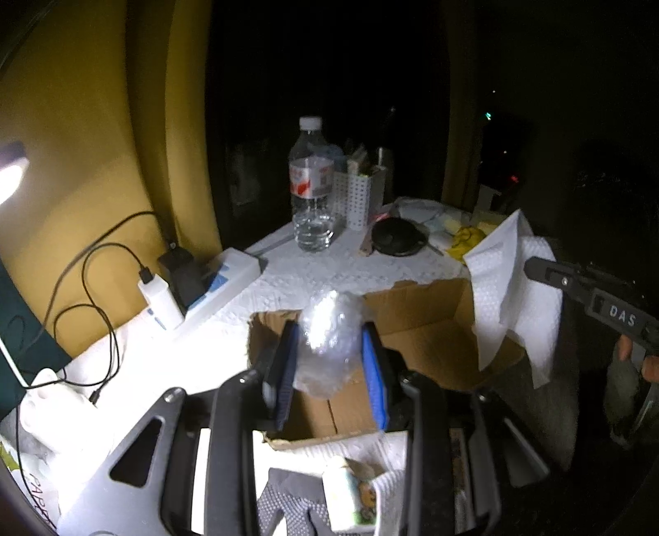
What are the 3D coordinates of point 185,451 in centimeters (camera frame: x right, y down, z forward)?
(-4.2, 5.5, 5.0)

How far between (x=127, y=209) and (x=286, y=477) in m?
0.301

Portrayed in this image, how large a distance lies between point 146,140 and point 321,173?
24.3cm

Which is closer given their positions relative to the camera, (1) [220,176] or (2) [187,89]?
(2) [187,89]

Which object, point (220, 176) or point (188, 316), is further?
point (220, 176)

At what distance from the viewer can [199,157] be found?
9.92 inches

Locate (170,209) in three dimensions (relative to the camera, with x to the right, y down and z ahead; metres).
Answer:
(-0.194, -0.070, 0.262)

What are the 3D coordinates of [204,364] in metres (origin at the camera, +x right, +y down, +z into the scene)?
(-0.142, 0.113, 0.251)

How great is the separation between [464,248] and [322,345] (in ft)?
1.191

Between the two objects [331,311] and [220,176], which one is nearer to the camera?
[331,311]

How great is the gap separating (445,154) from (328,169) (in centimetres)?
58.6

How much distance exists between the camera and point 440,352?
0.886 feet

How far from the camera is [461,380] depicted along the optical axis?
238 millimetres

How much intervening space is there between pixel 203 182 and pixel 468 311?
37.6 cm

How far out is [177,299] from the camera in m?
0.278

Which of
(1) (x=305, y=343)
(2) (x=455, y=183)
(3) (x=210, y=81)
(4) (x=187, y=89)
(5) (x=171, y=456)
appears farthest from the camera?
(2) (x=455, y=183)

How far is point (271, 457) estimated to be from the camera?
0.176 meters

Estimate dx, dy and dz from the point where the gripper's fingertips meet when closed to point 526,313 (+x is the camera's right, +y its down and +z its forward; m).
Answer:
(0.151, 0.001, 0.015)

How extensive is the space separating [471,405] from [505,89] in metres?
2.113

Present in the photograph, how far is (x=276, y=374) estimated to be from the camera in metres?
0.079

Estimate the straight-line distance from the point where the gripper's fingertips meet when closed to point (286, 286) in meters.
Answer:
0.242

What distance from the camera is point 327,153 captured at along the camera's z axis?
35.4 centimetres

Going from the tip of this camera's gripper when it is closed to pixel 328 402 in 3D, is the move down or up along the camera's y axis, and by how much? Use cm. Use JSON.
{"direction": "down", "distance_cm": 10.0}

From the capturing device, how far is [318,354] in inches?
4.14

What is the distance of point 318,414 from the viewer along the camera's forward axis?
0.212m

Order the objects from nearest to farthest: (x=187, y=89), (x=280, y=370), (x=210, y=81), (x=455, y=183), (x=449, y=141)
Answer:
(x=280, y=370)
(x=187, y=89)
(x=210, y=81)
(x=449, y=141)
(x=455, y=183)

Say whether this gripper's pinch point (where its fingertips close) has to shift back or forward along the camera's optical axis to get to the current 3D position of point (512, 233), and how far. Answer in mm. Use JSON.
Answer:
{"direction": "forward", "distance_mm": 31}
